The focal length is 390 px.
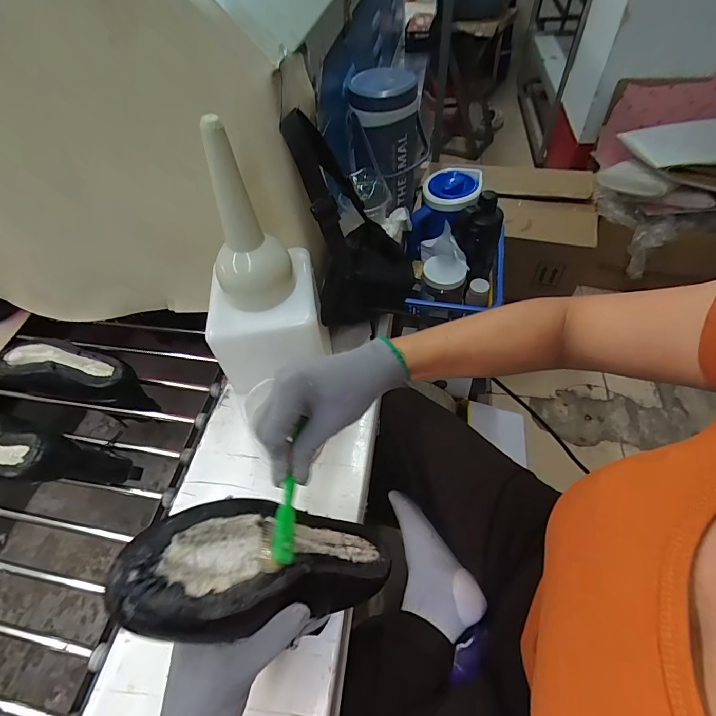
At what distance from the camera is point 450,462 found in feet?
2.107

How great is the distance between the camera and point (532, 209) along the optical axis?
112.3 cm

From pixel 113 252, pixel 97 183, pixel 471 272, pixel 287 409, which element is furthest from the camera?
pixel 471 272

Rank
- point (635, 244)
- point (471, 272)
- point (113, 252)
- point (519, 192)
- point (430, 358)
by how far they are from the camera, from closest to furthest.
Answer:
point (430, 358) → point (113, 252) → point (471, 272) → point (519, 192) → point (635, 244)

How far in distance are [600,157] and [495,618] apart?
190.5 centimetres

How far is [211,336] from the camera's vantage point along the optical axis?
0.457 m

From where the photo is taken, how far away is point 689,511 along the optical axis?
209mm

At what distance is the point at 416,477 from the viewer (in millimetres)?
667

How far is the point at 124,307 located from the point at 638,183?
1.598 meters

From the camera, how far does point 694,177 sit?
131.0cm

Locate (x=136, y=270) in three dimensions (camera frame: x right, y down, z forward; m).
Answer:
(-0.335, -0.132, 0.595)

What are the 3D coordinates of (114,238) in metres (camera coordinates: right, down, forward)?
(-0.345, -0.169, 0.558)

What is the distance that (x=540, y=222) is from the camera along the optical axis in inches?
42.83

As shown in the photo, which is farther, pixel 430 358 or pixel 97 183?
pixel 97 183

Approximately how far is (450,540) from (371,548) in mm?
272

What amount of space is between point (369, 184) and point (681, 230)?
136.9 centimetres

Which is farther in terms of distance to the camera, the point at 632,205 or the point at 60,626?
the point at 632,205

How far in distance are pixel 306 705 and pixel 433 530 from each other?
29.4 centimetres

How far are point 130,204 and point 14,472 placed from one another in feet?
1.189

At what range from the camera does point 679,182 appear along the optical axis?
1.315m

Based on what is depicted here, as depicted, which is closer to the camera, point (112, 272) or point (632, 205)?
point (112, 272)

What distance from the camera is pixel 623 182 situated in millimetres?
1365

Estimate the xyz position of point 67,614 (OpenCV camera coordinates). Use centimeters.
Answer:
(-44.5, 39.2, 60.2)
